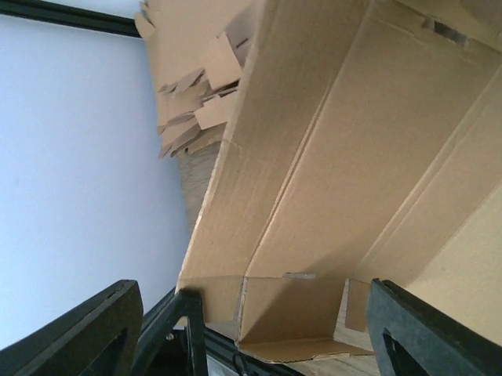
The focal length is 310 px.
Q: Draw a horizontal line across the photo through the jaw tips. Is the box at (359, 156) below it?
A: No.
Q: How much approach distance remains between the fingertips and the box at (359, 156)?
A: ~9.3 cm.
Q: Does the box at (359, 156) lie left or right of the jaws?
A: Right.
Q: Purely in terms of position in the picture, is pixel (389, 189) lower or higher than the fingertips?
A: Higher.
